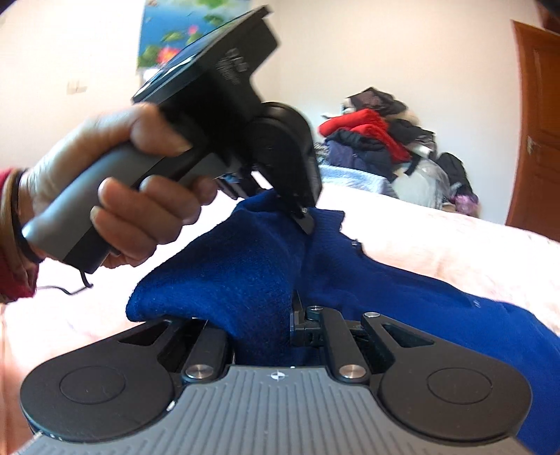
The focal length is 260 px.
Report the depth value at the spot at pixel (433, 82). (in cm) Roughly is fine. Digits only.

172

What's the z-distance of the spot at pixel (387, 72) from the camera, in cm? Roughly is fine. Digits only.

197

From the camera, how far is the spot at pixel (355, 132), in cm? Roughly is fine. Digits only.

168

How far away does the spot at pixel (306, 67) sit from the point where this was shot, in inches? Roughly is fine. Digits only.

99

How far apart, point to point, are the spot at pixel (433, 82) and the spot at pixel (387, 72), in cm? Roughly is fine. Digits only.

46

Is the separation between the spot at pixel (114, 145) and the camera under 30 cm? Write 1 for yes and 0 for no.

1

